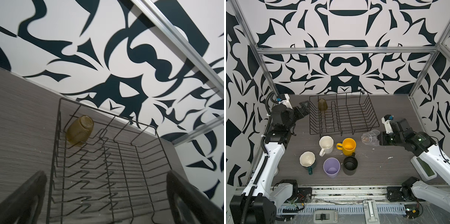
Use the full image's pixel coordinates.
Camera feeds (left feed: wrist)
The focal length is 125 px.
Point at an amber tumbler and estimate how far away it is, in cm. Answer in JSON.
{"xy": [79, 130], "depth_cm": 37.2}
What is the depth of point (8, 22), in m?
0.37
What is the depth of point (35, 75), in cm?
49.6
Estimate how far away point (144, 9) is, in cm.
34.5
